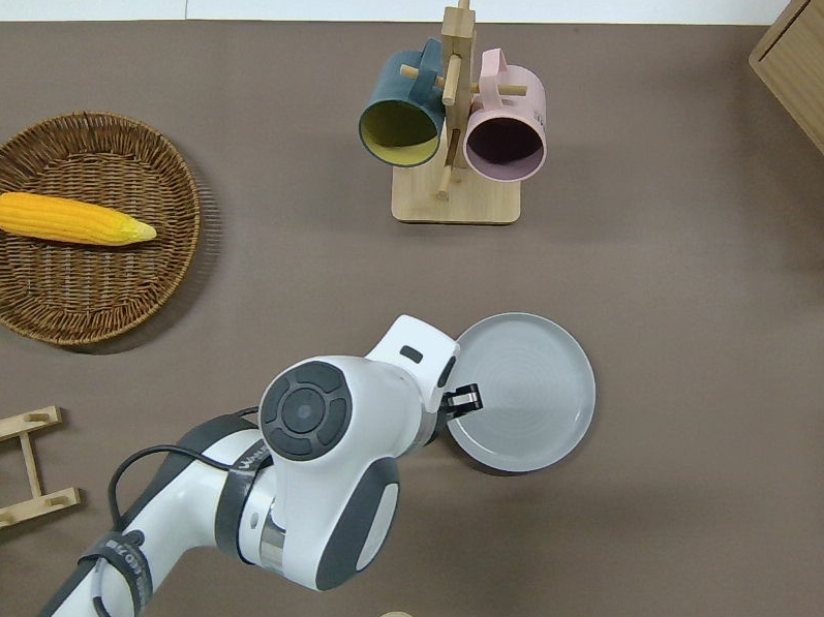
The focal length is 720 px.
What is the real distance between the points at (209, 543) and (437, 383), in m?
0.220
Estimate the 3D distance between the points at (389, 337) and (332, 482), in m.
0.173
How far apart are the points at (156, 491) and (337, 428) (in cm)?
15.7
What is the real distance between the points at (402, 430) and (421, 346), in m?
0.086
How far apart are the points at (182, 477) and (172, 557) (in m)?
0.057
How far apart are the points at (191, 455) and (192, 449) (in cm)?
0.5
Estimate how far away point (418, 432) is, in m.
0.617
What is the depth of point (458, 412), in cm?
78.1
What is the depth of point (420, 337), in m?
0.649
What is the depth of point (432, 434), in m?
0.688
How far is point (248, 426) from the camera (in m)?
0.589
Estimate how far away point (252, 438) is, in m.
0.570
